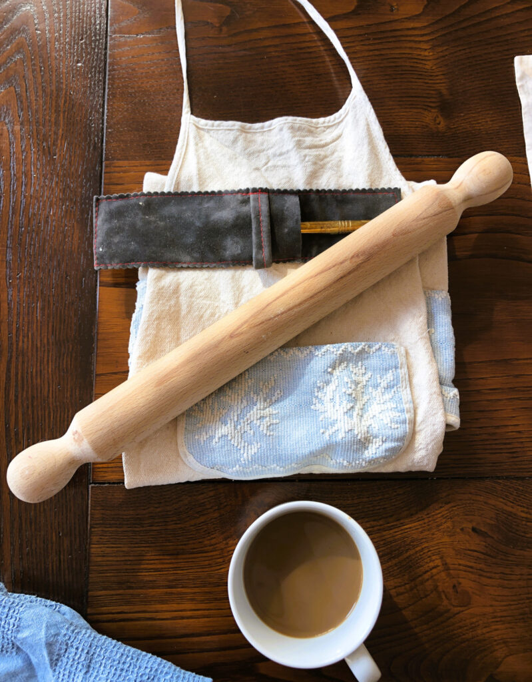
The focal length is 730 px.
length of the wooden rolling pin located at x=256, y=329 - 361 mm
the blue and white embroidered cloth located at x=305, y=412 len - 145 mm
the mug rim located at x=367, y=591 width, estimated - 92 mm
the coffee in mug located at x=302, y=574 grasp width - 73 mm
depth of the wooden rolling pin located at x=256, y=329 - 442 mm
